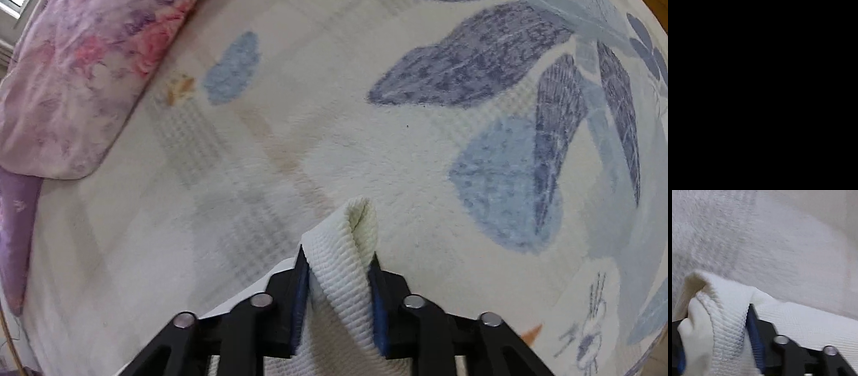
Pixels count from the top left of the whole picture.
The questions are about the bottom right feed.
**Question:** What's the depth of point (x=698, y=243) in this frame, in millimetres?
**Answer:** 171 mm

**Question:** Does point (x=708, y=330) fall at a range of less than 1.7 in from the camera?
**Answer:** no

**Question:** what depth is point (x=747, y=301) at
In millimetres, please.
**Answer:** 125 mm

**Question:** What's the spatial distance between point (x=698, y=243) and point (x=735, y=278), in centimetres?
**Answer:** 5.7 cm

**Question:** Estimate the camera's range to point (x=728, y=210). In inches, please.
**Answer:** 7.2 in

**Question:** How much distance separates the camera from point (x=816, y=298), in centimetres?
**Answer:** 20.5 cm

